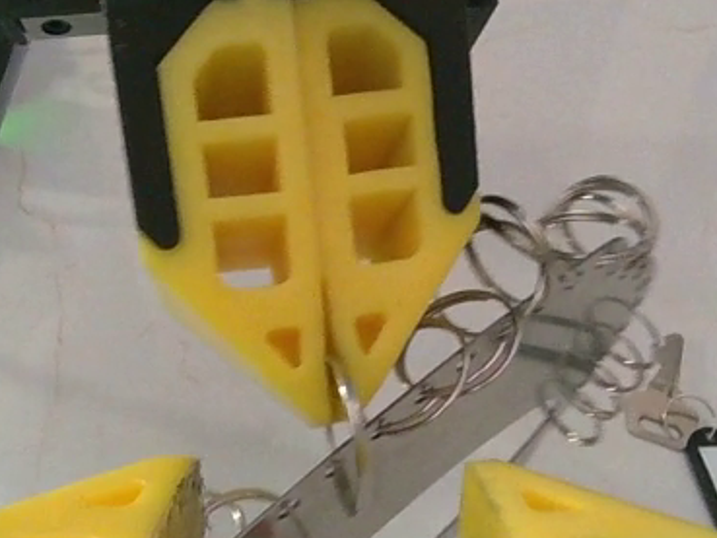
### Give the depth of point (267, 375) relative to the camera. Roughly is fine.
11 centimetres

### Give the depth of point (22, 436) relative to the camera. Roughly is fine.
27 centimetres

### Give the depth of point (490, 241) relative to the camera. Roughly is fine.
34 centimetres

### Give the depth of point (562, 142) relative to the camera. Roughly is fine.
39 centimetres

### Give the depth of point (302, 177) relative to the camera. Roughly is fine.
11 centimetres

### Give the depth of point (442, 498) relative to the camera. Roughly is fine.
27 centimetres

